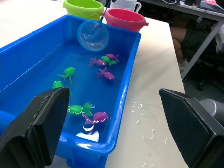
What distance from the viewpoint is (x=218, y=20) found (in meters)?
0.951

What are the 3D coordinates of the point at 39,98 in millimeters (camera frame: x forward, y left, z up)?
(70, 37, -7)

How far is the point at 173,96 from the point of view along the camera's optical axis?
0.082 meters

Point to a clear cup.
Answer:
[124, 4]

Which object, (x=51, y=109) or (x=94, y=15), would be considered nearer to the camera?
(x=51, y=109)

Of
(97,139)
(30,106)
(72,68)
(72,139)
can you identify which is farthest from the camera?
(72,68)

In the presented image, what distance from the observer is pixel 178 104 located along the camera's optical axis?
0.075 metres

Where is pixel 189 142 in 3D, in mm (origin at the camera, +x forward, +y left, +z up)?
(66, -38, -29)

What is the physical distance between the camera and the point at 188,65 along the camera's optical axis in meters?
1.191

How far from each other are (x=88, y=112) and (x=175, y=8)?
1.095 metres

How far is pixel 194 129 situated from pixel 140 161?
157mm

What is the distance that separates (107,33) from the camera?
313 mm

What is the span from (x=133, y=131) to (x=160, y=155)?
0.052 m

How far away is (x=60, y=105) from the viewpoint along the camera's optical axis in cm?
7.7

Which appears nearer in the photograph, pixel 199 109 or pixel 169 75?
pixel 199 109

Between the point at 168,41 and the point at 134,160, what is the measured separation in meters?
0.486

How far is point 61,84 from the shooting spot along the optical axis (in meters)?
0.241

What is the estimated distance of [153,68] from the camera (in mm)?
381
